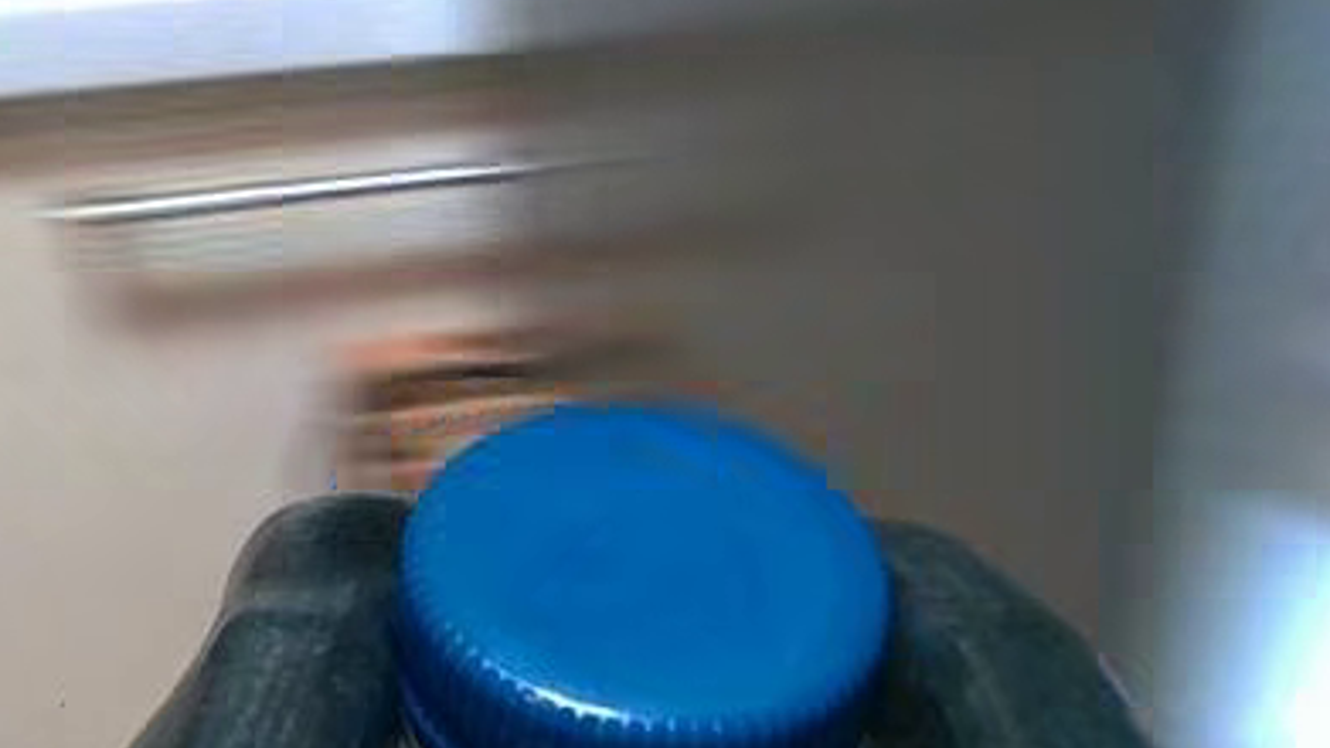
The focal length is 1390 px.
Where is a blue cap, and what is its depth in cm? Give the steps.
Location: (641, 637)
Edges: (399, 644), (882, 644)
Size in the image = 882 − 399 = 483 px
True size ≈ 2.6 cm
Depth = focal length × true size ÷ size in the image = 1390 × 2.6 ÷ 483 = 7.5 cm
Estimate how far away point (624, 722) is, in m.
0.07
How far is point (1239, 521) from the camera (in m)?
0.23
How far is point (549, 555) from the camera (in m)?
0.08
